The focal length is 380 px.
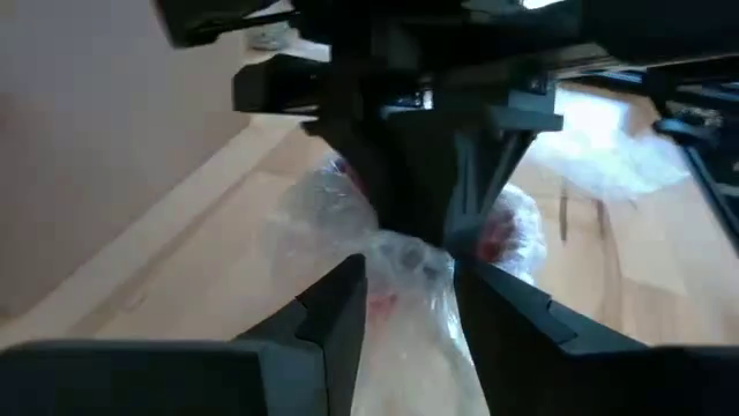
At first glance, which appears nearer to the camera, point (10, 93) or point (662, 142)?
point (10, 93)

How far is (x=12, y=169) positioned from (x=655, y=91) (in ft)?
2.30

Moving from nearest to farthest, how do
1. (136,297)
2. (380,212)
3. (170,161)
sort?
(380,212), (136,297), (170,161)

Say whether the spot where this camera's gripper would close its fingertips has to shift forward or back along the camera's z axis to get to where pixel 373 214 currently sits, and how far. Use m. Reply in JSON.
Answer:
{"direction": "forward", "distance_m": 0.025}

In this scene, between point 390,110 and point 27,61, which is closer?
point 390,110

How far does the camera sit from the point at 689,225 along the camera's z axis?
326 mm

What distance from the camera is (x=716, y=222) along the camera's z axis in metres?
0.33

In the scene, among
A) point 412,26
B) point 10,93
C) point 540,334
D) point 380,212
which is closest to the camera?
point 540,334

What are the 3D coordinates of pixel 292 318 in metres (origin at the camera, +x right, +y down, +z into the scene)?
(-0.015, 0.019, 0.068)

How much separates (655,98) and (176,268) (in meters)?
0.65

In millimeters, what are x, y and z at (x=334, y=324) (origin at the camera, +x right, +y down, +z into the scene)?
(-7, 20, 66)

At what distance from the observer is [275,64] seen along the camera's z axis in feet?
0.48

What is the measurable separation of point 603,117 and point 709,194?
6.37 inches

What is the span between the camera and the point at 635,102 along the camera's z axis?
53.3cm

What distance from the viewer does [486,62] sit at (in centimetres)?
9.7

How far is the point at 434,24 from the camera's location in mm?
102

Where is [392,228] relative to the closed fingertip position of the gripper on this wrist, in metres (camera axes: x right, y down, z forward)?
(-0.004, -0.013, 0.020)

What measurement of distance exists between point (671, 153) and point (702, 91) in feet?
0.60

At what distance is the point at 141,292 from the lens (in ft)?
0.76

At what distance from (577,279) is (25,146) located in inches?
13.72

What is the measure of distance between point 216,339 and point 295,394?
19.4 centimetres

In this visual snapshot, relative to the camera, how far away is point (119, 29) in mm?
224

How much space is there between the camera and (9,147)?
186 millimetres

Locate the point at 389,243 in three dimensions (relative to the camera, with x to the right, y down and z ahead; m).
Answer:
(0.006, 0.011, 0.125)

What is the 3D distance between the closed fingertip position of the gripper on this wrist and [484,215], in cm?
3.6

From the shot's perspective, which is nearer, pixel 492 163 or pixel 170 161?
pixel 492 163

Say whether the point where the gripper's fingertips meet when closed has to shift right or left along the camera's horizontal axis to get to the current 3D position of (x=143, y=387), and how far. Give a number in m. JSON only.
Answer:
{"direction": "left", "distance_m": 0.032}
